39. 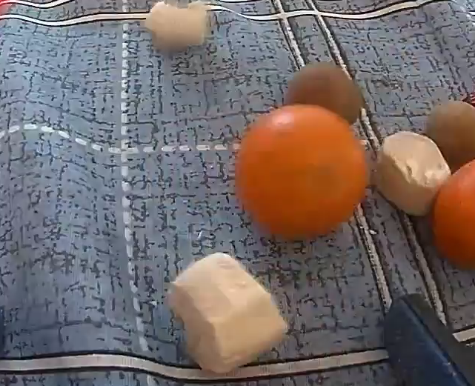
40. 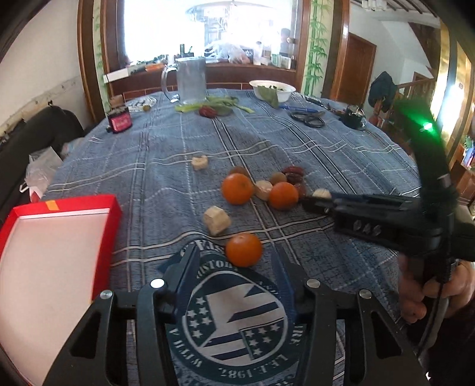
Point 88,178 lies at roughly 0.237 m from the camera.
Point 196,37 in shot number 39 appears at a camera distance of 0.160 m.
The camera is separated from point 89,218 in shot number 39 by 0.121 m.
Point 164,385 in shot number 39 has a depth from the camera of 0.093 m.
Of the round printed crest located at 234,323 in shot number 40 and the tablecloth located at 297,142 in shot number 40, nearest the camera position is the round printed crest.
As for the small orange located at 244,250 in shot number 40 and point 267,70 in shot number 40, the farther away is point 267,70 in shot number 40.
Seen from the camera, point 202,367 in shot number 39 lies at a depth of 0.098 m.
